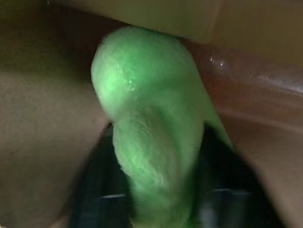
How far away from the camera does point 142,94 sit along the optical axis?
7.7 centimetres

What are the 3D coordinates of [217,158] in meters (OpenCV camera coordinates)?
(0.019, 0.013, 0.078)

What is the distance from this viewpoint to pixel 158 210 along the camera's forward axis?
0.242 ft

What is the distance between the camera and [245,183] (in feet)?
0.246

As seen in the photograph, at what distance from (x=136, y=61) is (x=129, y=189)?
0.039m

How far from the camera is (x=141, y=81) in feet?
0.260

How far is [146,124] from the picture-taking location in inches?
2.69

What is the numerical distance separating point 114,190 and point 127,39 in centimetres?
4.9

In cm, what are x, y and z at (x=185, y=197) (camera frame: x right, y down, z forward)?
(1.0, 2.4, 7.7)

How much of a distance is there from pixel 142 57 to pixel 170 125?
0.081 ft

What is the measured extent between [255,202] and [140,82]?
0.046 m

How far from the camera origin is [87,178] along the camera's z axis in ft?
0.222

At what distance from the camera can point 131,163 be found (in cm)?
6.7

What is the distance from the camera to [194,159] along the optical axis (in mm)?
79

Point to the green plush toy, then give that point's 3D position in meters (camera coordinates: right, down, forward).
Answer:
(146,124), at (-0.001, 0.003, 0.068)
